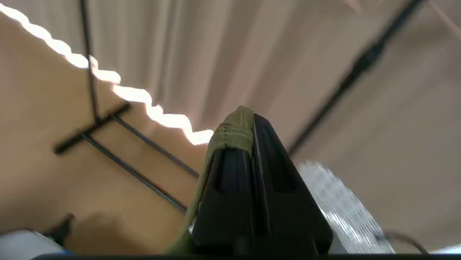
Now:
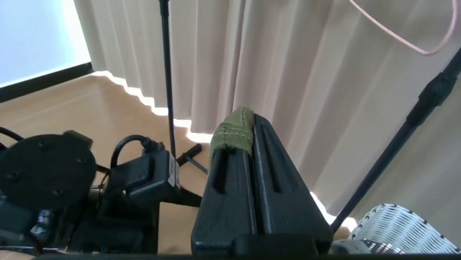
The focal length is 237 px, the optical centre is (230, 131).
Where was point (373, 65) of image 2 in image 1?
[311, 28]
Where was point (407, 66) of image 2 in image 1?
[340, 33]
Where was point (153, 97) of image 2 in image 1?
[66, 42]
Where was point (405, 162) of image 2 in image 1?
[327, 125]
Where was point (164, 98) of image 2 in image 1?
[82, 46]
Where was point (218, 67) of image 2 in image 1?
[150, 12]
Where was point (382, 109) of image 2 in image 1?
[314, 74]
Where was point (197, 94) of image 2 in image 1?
[125, 43]
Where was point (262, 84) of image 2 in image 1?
[200, 38]
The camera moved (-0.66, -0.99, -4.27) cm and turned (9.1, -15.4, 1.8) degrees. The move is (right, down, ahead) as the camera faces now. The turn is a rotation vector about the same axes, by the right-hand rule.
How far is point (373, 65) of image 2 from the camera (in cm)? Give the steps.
In image 1: (311, 28)
Lens distortion: small
Without the rotation = (311, 28) rotated by (-9.1, 15.4, -1.8) degrees = (381, 56)
Shift in y = 56 − 65 = -9 px, too small to triangulate
Depth ≈ 65.6 cm
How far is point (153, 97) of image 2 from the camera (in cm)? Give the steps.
In image 1: (66, 42)
Lens distortion: small
Without the rotation = (66, 42) rotated by (-9.1, 15.4, -1.8) degrees = (150, 95)
Shift in x = 150 − 153 = -3 px, too small to triangulate
Depth ≈ 137.1 cm
